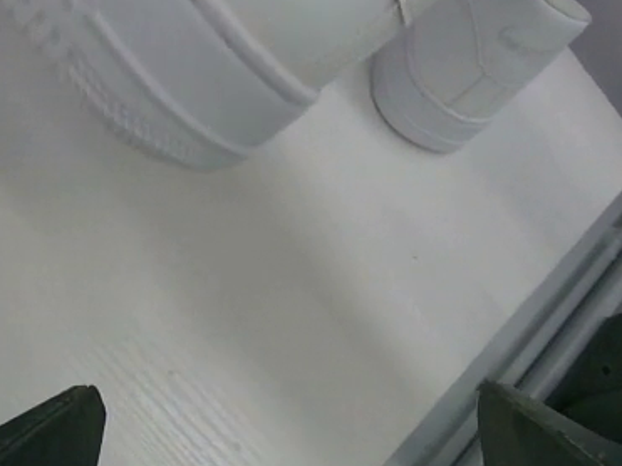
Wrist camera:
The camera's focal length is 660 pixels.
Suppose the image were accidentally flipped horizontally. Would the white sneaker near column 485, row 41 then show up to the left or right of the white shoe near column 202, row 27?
left
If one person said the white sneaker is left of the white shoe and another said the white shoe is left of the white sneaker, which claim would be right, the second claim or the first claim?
the second claim
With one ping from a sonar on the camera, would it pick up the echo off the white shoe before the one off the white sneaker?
yes
